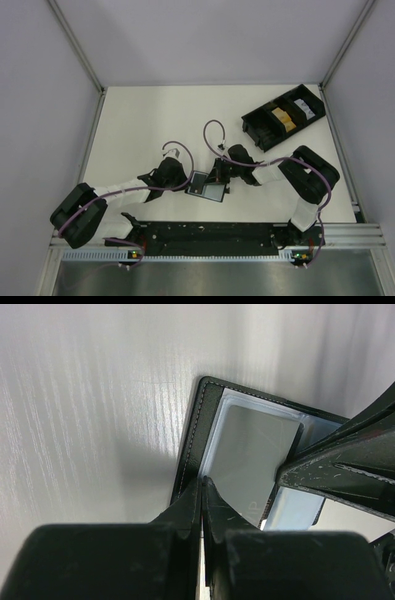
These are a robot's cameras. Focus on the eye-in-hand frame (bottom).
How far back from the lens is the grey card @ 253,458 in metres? 0.159 metres from the camera.
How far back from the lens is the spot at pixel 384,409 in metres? 0.141 metres from the camera.
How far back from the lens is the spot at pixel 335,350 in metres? 0.183 metres from the camera.
